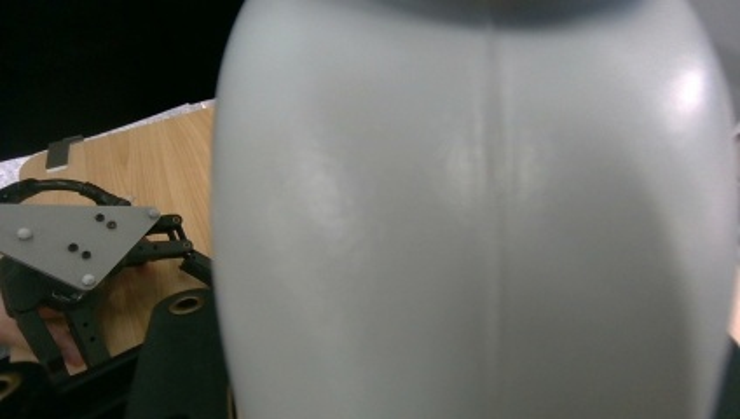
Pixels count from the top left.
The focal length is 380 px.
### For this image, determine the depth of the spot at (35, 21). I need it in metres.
0.894

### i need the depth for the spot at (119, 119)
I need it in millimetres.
1106

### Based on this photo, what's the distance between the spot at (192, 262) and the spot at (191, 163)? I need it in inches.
6.5

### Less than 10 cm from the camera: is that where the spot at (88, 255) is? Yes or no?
no

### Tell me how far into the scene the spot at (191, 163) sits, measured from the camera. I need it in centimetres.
42.3

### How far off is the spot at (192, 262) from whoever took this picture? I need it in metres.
0.299

